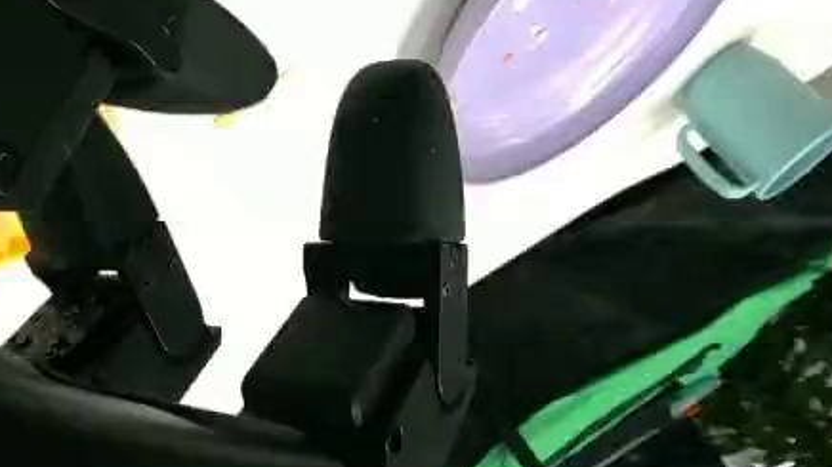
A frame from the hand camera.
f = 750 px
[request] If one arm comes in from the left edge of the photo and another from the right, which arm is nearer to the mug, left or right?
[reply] Right.
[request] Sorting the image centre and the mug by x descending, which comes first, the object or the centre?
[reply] The object.
